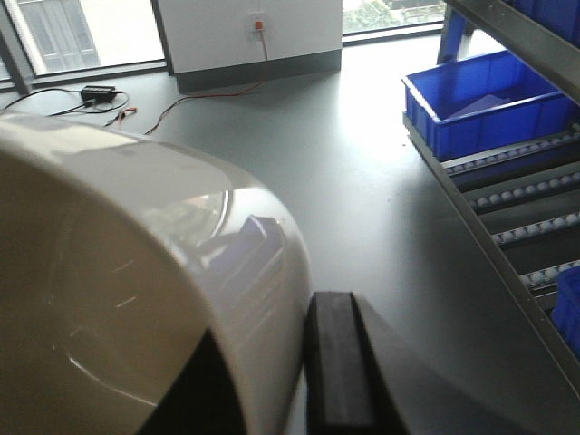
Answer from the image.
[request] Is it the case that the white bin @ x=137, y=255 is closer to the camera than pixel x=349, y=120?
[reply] Yep
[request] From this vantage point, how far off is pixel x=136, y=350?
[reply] 16.7 cm
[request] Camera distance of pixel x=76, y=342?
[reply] 17.1 cm
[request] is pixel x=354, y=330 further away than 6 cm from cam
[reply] Yep
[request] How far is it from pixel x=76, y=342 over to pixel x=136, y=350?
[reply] 2.4 cm
